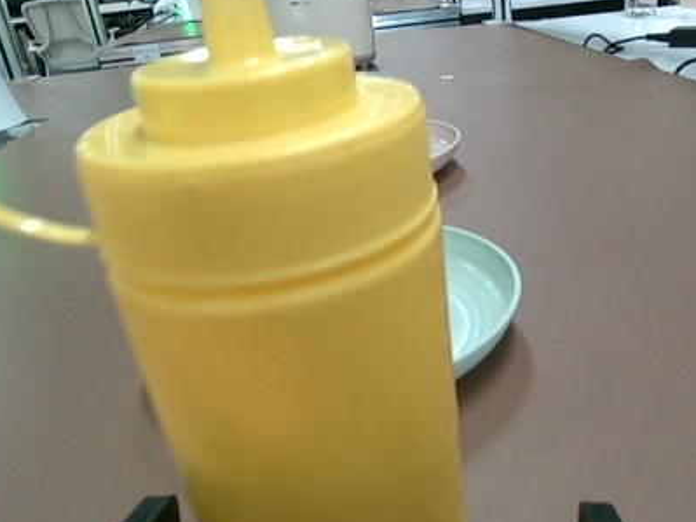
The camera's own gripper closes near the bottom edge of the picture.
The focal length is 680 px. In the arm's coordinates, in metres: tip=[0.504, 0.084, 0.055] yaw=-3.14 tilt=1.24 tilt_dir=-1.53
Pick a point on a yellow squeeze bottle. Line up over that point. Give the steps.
Yellow squeeze bottle: at (260, 192)
Where the gripper would land: (385, 516)
Offset right in the picture ≈ -0.005 m
Offset up in the picture ≈ -0.027 m (as if seen from straight overhead; perspective puts the point's pixel above the landing spot)
Picture right, in the arm's axes = (cos(yaw), sin(yaw)) = (cos(-3.14), sin(-3.14)) = (-1.000, -0.002)
Picture up, in the arm's axes = (-sin(yaw), cos(yaw)) = (0.002, -1.000)
Move = offset right × picture right + offset up × picture up = -0.005 × (-1.000, -0.002) + (-0.027) × (0.002, -1.000) = (0.005, 0.027) m
Target = tip + move = (0.504, 0.084) + (0.005, 0.027) = (0.509, 0.111) m
Length of the move = √(0.005² + 0.027²) = 0.027 m
Lined up to begin with (within 0.02 m)? 0.027 ≥ 0.02, so no
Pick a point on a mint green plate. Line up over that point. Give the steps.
Mint green plate: at (482, 274)
Where the gripper would land: (385, 516)
Offset right in the picture ≈ 0.037 m
Offset up in the picture ≈ 0.228 m
Picture right, in the arm's axes = (cos(yaw), sin(yaw)) = (cos(-3.14), sin(-3.14)) = (-1.000, -0.002)
Picture up, in the arm's axes = (-sin(yaw), cos(yaw)) = (0.002, -1.000)
Move = offset right × picture right + offset up × picture up = 0.037 × (-1.000, -0.002) + 0.228 × (0.002, -1.000) = (-0.037, -0.228) m
Target = tip + move = (0.504, 0.084) + (-0.037, -0.228) = (0.467, -0.144) m
Length of the move = √((-0.037)² + (-0.228)²) = 0.231 m
Lined up to begin with (within 0.02 m)? 0.231 ≥ 0.02, so no
